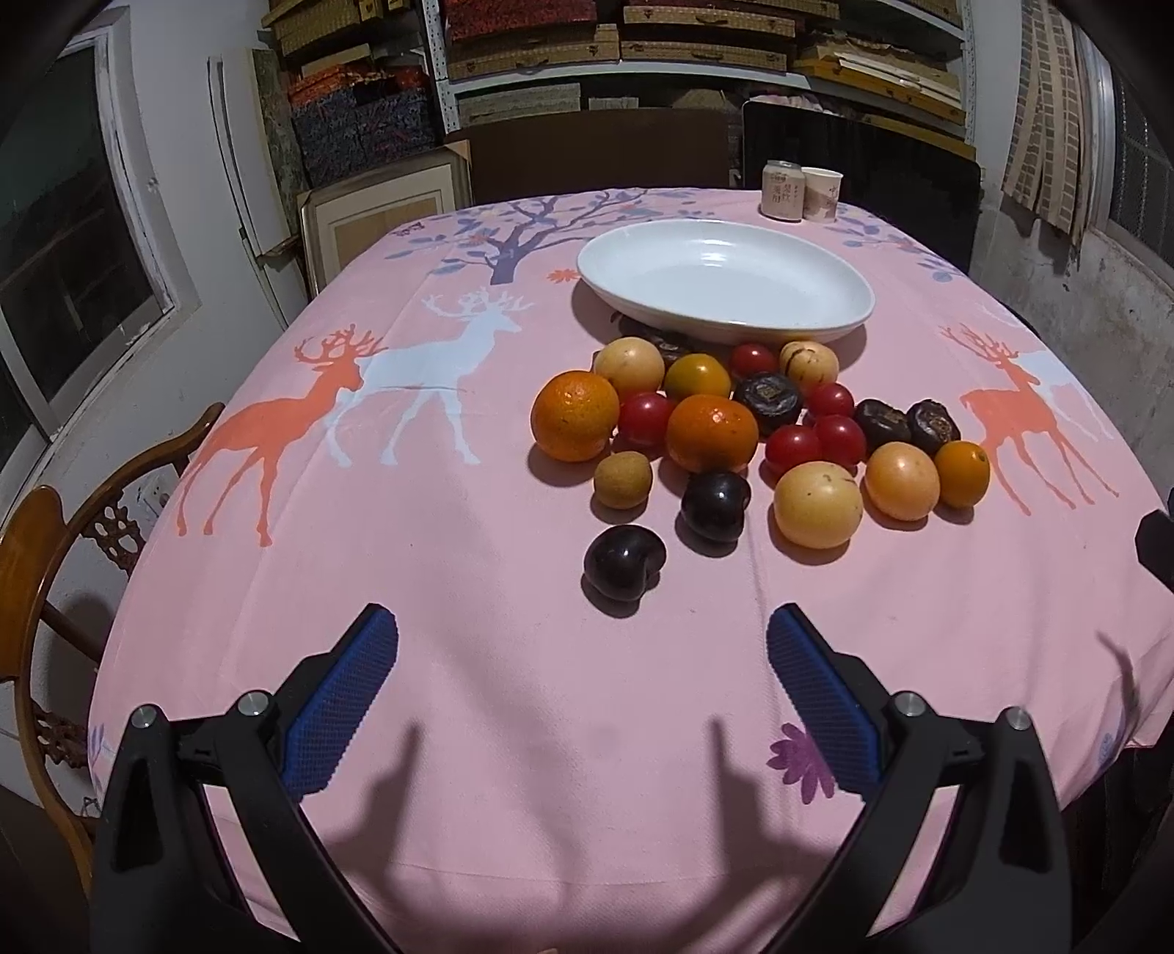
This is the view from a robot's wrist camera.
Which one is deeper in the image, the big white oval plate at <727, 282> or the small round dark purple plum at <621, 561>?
Between the small round dark purple plum at <621, 561> and the big white oval plate at <727, 282>, the greater distance from the camera belongs to the big white oval plate.
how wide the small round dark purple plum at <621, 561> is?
The width across the small round dark purple plum at <621, 561> works out to 2.7 centimeters.
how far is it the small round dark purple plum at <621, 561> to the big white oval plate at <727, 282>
The small round dark purple plum at <621, 561> and the big white oval plate at <727, 282> are 31.2 centimeters apart.
